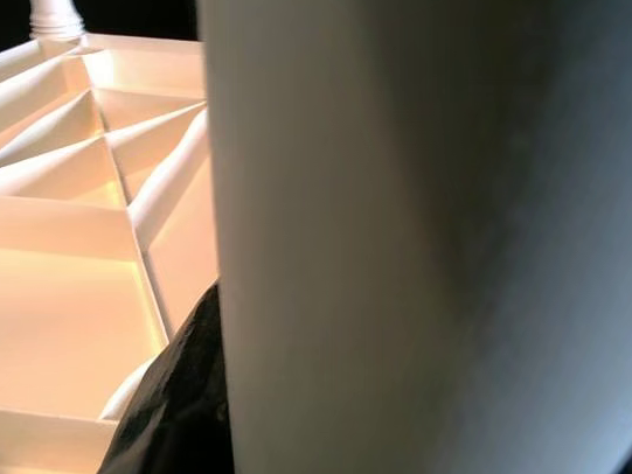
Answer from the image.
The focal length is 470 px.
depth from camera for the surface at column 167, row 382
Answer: 6.3 cm.
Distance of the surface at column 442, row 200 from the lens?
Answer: 4.5 cm.
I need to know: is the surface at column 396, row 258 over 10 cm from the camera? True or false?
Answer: False.
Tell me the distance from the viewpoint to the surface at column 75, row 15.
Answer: 46.4 cm.
